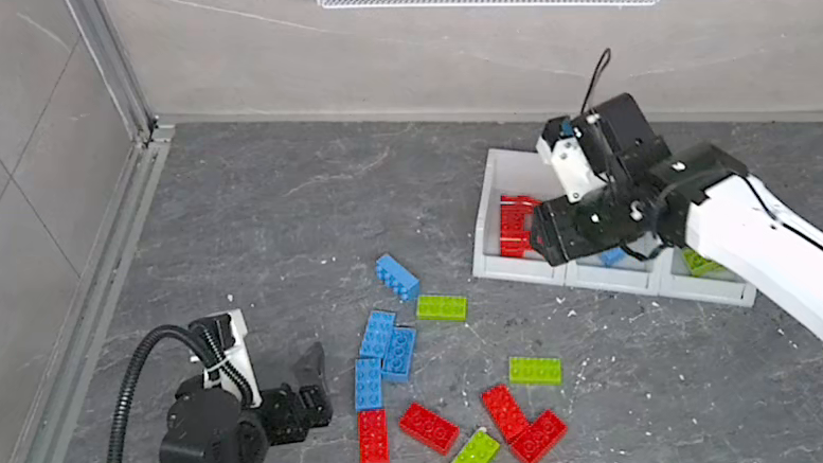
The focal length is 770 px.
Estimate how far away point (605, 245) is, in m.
0.788
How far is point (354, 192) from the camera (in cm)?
114.3
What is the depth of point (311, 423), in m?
0.756
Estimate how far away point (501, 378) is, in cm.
95.2
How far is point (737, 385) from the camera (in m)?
0.953
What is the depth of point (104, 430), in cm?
91.6
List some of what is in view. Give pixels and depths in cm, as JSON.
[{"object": "black corrugated cable hose", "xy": [179, 330], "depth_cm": 62.6}, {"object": "red lego brick", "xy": [538, 437], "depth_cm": 88.7}, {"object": "red lego brick", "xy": [500, 403], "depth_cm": 91.1}, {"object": "red lego brick upright", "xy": [374, 429], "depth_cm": 89.4}, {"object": "blue lego brick", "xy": [370, 369], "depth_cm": 93.9}, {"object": "blue lego brick", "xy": [401, 281], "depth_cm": 101.1}]
